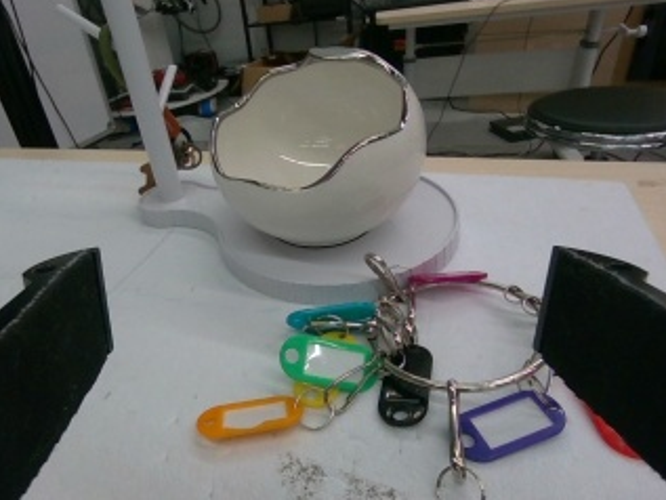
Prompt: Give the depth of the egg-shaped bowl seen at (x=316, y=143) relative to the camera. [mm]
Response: The egg-shaped bowl seen at (x=316, y=143) sits about 332 millimeters away.

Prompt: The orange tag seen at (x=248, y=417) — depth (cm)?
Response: Approximately 20.6 centimeters.

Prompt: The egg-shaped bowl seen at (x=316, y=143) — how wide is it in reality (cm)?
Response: Roughly 12.5 centimeters.

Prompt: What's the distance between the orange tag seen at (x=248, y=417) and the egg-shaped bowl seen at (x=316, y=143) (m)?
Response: I get 0.202 meters.

